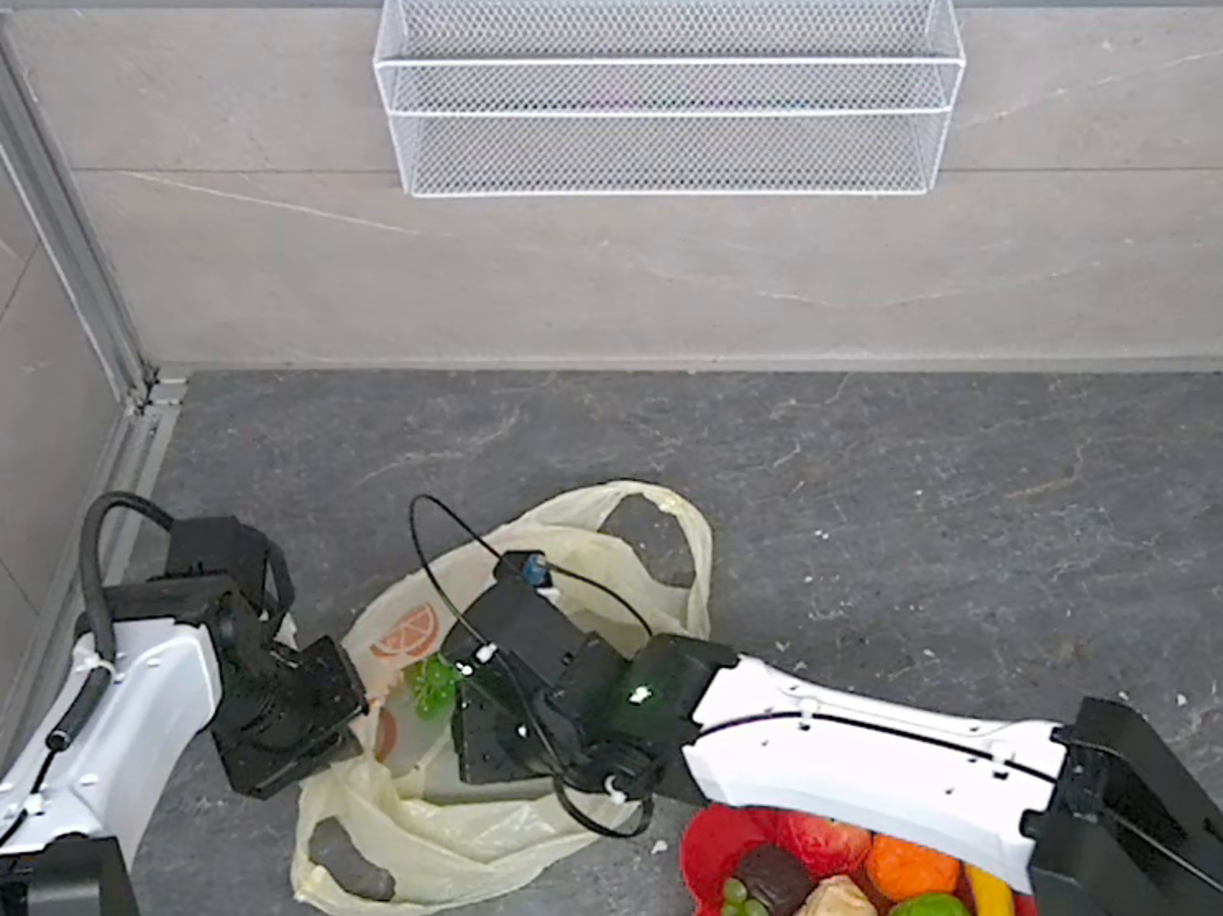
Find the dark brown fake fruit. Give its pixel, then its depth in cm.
(780, 875), 84.0 cm
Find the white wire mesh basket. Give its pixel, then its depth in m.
(476, 104), 0.952 m
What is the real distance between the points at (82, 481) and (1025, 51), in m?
0.98
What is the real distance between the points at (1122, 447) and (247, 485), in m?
0.84
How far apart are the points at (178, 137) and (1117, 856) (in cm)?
95.1
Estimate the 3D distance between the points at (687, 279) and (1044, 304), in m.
0.36
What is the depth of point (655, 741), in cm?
60.0
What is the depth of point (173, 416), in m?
1.21
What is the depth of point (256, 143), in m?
1.06
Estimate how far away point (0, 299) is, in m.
1.04
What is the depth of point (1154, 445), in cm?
116.8
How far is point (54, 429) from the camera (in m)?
1.14
